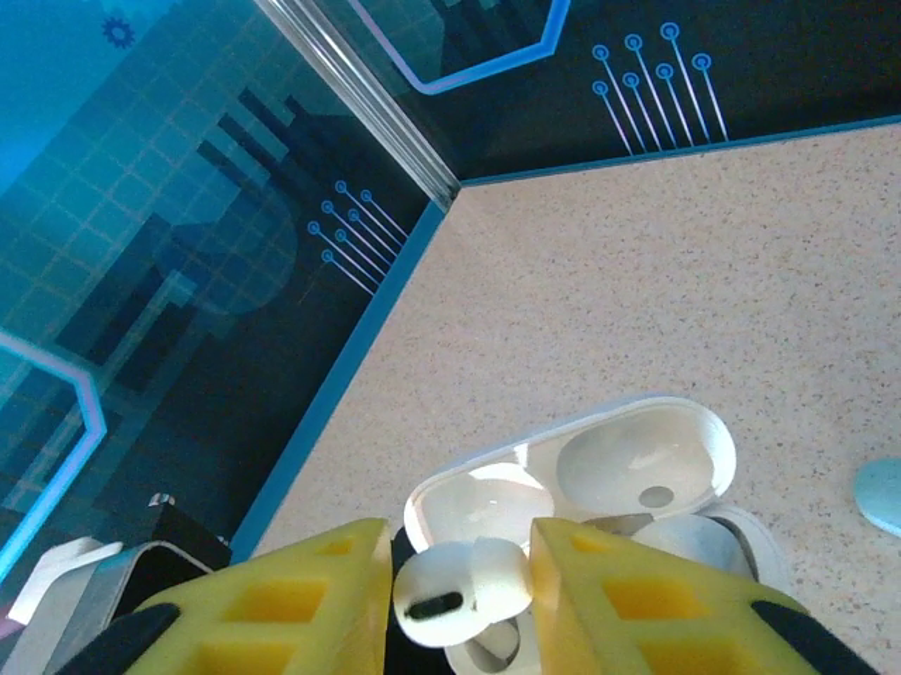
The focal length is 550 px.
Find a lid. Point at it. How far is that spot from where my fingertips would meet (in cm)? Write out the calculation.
Where the fingertips would meet: at (460, 547), depth ≈ 9.3 cm
Lid: at (655, 456), depth ≈ 9.1 cm
Ahead = object depth - fingertip depth = 9.1 - 9.3 = -0.2 cm
Right of the fingertips ≈ 3.2 cm
Down from the fingertips ≈ -1.6 cm
Distance = √(ahead² + right² + down²) = √((-0.2)² + 3.2² + (-1.6)²) = 3.6 cm
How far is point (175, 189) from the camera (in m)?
0.631
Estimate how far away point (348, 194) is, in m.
0.785
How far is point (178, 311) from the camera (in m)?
0.645
